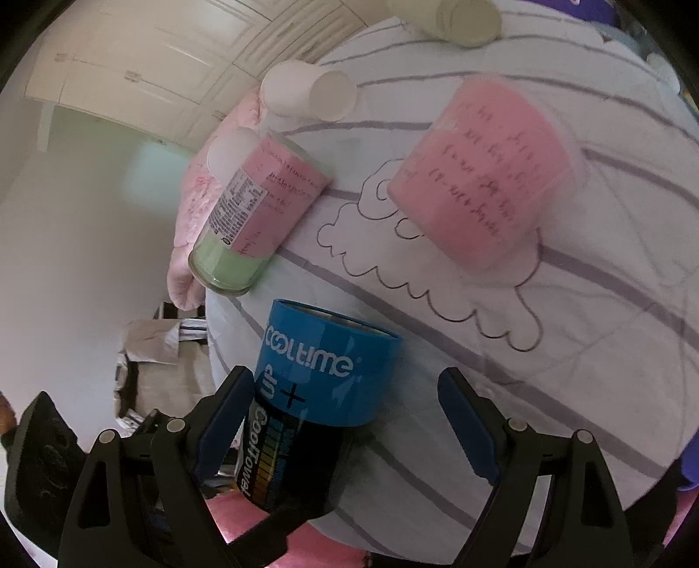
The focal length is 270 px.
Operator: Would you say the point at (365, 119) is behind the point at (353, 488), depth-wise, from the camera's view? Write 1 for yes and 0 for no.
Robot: 1
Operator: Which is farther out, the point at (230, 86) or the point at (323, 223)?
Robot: The point at (230, 86)
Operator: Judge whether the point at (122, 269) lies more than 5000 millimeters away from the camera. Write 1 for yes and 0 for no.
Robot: 0
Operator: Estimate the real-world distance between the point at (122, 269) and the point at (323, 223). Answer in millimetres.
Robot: 2727 millimeters
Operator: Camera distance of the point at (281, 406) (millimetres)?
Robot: 102 millimeters
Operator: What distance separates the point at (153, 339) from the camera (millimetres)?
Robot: 717 millimeters
